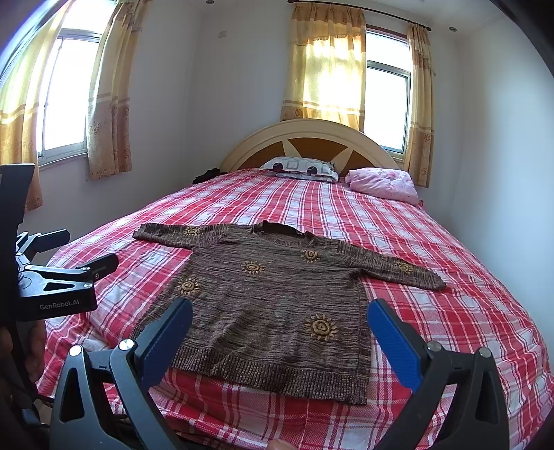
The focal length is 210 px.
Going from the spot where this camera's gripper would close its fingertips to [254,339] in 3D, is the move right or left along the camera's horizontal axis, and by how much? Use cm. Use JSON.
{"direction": "left", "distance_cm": 4.0}

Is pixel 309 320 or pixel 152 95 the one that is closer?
pixel 309 320

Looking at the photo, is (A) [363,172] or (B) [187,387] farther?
(A) [363,172]

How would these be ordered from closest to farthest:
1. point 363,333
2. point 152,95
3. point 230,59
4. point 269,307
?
point 363,333, point 269,307, point 152,95, point 230,59

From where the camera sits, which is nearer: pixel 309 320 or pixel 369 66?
pixel 309 320

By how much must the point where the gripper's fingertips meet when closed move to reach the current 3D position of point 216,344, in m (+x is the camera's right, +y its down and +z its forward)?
(-0.094, 0.124, 0.153)

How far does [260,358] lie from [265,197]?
0.919 metres

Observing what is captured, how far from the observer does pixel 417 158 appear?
1.620 metres

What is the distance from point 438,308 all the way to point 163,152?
2.318 metres

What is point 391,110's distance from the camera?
1.640 meters

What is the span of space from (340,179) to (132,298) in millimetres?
1864

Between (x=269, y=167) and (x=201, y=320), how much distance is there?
1.510m

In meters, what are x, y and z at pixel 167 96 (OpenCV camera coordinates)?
(-1.117, -1.425, 1.567)

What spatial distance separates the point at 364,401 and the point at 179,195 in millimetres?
1185

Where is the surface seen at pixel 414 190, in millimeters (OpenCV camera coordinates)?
(1039, -363, 1368)

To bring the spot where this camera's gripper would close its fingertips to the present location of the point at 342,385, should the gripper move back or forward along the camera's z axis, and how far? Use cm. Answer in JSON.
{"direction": "forward", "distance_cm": 10.6}

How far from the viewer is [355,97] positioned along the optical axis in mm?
1602

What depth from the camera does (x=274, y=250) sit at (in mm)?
582

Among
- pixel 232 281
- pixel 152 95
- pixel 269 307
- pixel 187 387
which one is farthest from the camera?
pixel 152 95

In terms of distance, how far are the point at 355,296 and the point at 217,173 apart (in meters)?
1.999

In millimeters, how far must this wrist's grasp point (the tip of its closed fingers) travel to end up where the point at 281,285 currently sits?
326

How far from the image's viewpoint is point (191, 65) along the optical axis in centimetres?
171.0

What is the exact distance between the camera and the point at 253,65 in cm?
167.0

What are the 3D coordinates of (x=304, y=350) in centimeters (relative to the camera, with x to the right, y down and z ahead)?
(3.8, 16.9, 28.6)

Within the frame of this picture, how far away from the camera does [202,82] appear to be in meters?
1.807

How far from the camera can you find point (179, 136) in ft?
6.407

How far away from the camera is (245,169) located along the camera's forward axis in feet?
6.379
